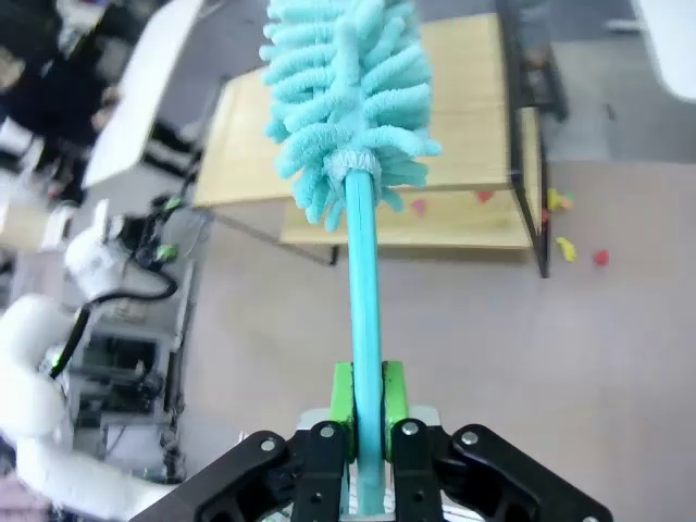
1. From the viewpoint of this shot, is the point at 621,447 under 100 centimetres away? Yes or no?
yes
2. Depth to the point at 78,48, please. A rough figure will do. Answer in a sentence.
From where the picture was taken, the point at 78,48 is about 202 centimetres away.
3. How far is the point at 153,476 to the point at 248,462? A rough figure will do. Answer in a sentence.
A straight line from the point at 153,476 to the point at 248,462 would be 260 centimetres long.
4. distance camera the point at 454,83
A rough figure will do. Answer in a sentence.
The z-distance from the camera to the point at 454,83 is 33 centimetres.
5. For this image, determine the depth of the point at 248,462. A rough figure will do. Answer in a sentence.
From where the picture was taken, the point at 248,462 is about 9 centimetres away.
